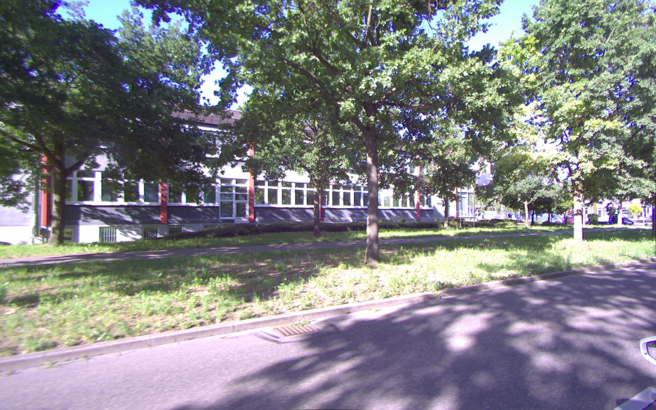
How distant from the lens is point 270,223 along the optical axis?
2199 cm

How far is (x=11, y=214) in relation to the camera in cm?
1830

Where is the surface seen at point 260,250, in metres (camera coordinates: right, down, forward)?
(-2.36, 1.40, 11.26)

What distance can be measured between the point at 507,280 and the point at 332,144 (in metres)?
13.3

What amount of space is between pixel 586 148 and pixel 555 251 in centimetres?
453

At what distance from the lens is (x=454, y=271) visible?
767cm

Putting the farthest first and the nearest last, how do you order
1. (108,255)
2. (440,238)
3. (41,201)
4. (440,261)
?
1. (41,201)
2. (440,238)
3. (108,255)
4. (440,261)

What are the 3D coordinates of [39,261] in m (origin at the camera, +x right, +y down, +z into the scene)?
(-7.49, 1.34, 8.65)

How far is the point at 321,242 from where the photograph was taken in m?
15.0

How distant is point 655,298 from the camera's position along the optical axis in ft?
19.4

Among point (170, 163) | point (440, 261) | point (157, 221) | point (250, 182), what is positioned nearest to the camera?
point (440, 261)

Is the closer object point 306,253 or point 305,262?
point 305,262

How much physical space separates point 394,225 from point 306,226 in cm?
708

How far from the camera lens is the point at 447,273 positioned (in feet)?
25.3

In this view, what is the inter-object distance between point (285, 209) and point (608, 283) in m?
22.2

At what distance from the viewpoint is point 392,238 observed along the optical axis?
1590 centimetres

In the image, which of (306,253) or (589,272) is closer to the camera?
(589,272)

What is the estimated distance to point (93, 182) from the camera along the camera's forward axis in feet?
66.7

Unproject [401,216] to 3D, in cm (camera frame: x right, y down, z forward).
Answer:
(681, 83, 3212)

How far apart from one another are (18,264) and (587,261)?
598 inches

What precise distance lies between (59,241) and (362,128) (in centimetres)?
1239

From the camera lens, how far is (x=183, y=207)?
2310 centimetres
